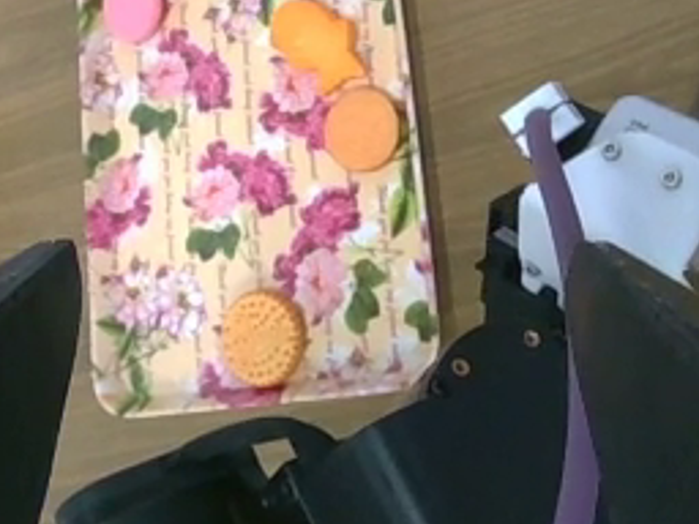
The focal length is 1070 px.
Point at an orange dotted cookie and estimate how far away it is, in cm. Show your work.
Position in the image: (266, 323)
Edges: (264, 290), (264, 386)
Size in pixels = 386 - 290 = 96 px
Real size ≈ 4.8 cm
Depth = focal length * real size / size in pixels = 1070 * 4.8 / 96 = 53.5 cm
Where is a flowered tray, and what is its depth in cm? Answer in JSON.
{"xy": [217, 197], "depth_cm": 59.0}
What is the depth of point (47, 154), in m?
0.669
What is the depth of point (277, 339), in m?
0.542
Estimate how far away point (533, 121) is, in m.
0.312
